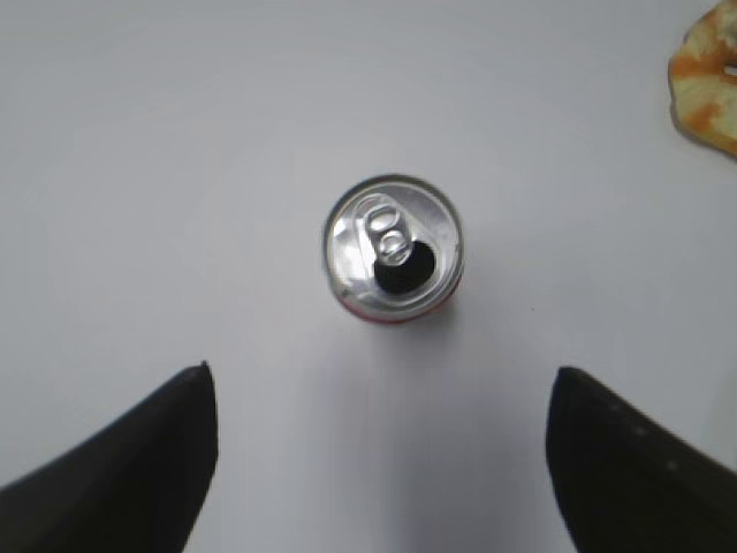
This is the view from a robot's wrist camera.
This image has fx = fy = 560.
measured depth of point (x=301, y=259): 33.6 cm
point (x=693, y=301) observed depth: 33.2 cm
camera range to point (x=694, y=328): 33.0 cm
